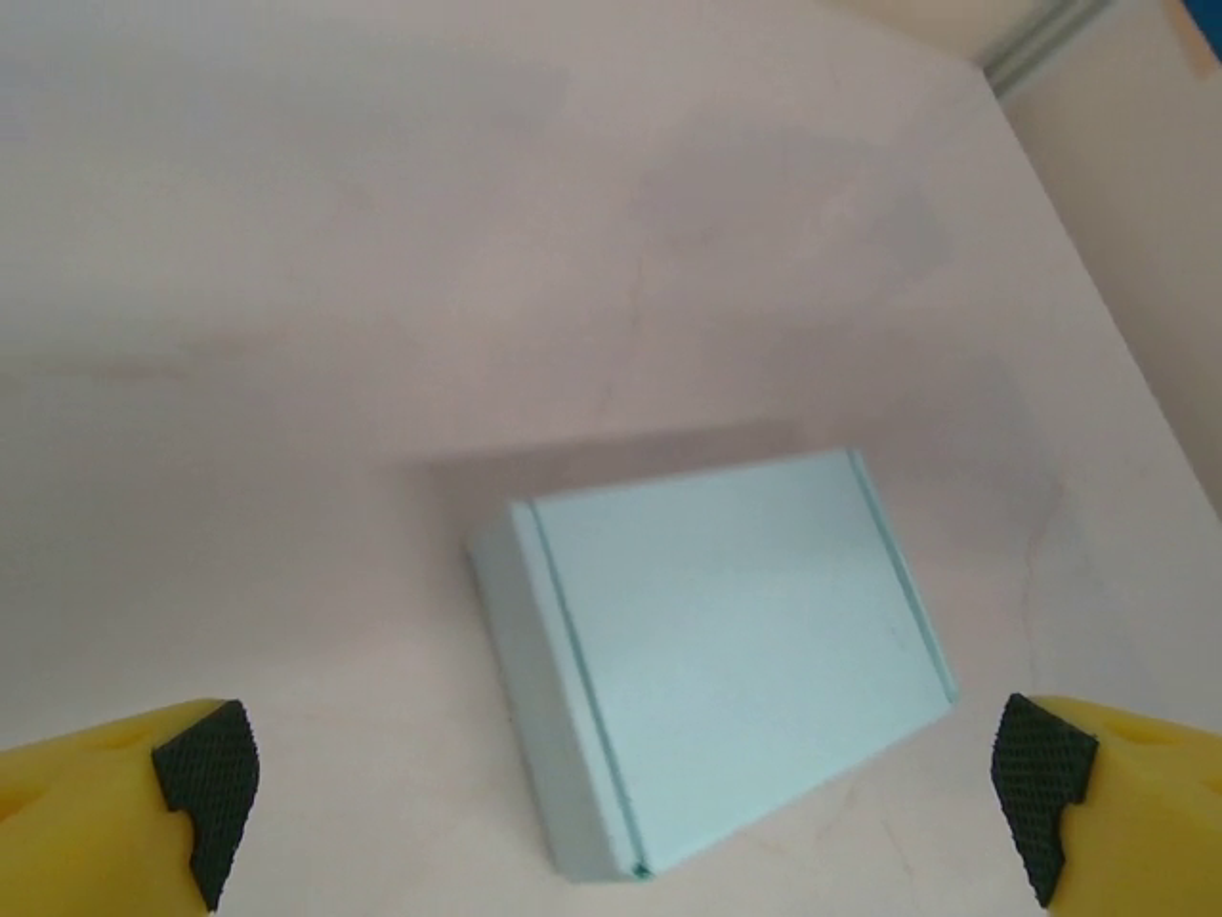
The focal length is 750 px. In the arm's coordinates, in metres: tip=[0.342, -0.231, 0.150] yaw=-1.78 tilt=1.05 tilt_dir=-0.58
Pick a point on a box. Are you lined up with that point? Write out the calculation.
Box: at (716, 648)
Going straight down, the gripper lands at: (353, 801)
Error right in the picture: about 0.090 m
Error up in the picture: about 0.043 m
Picture right, in the arm's axes = (cos(yaw), sin(yaw)) = (cos(-1.78), sin(-1.78)) = (-0.208, -0.978)
Picture up, in the arm's axes = (-sin(yaw), cos(yaw)) = (0.978, -0.208)
Move = error right * picture right + error up * picture up = 0.090 * (-0.208, -0.978) + 0.043 * (0.978, -0.208) = (0.023, -0.097) m
Target = tip + move = (0.342, -0.231) + (0.023, -0.097) = (0.365, -0.328) m
Length of the move = sqrt(0.023^2 + (-0.097)^2) = 0.100 m
Lined up (within 0.02 m)? 0.100 >= 0.02, so no
